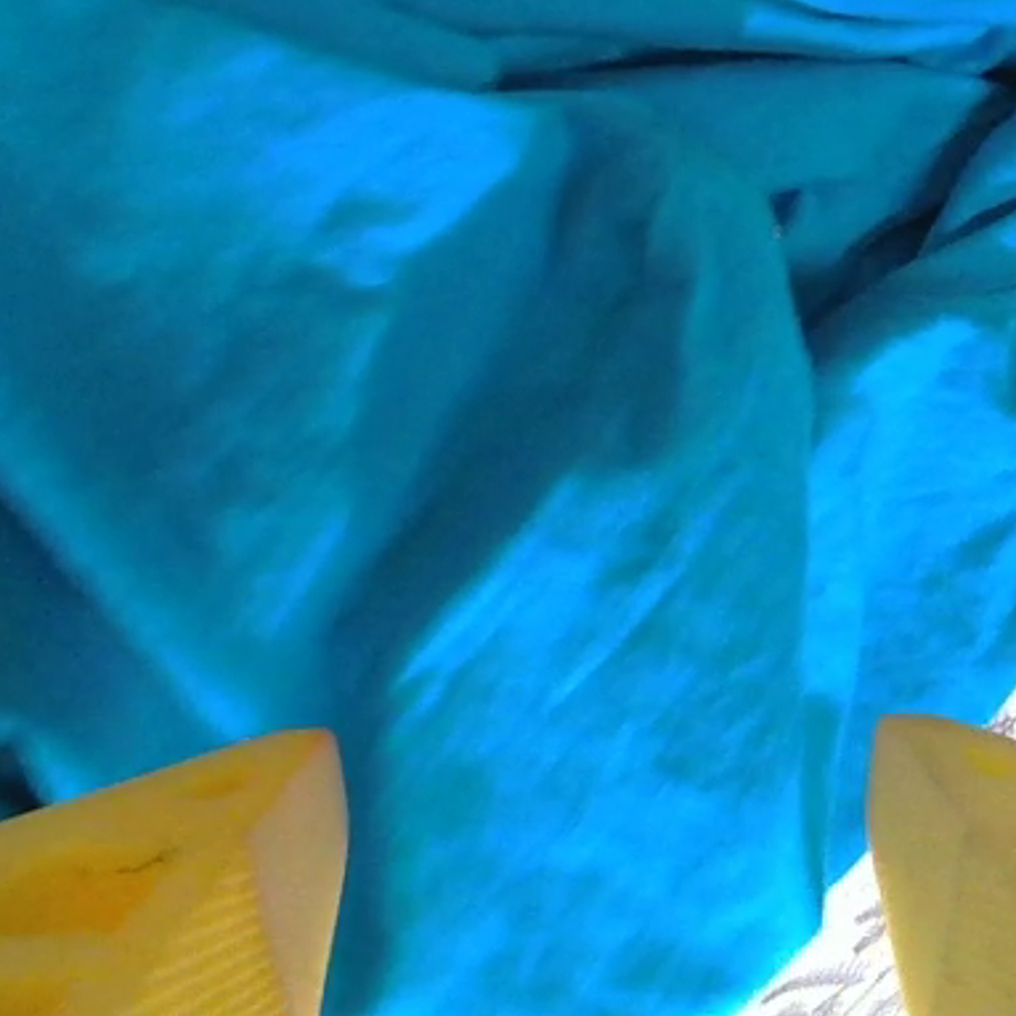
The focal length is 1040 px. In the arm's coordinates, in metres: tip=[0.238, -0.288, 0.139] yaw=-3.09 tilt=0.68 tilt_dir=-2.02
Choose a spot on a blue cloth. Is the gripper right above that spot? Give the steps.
Blue cloth: pixel (558, 277)
Spot straight below the gripper: (439, 679)
Error right in the picture ≈ 0.021 m
Error up in the picture ≈ 0.065 m
Picture right, in the arm's axes = (cos(yaw), sin(yaw)) = (cos(-3.09), sin(-3.09)) = (-0.999, -0.052)
Picture up, in the arm's axes = (-sin(yaw), cos(yaw)) = (0.052, -0.999)
Move = error right · picture right + error up · picture up = 0.021 · (-0.999, -0.052) + 0.065 · (0.052, -0.999) = (-0.018, -0.066) m
Target = tip + move = (0.238, -0.288) + (-0.018, -0.066) = (0.220, -0.354) m
Length of the move = √((-0.018)² + (-0.066)²) = 0.068 m
Lined up (within 0.02 m)? 0.068 ≥ 0.02, so no
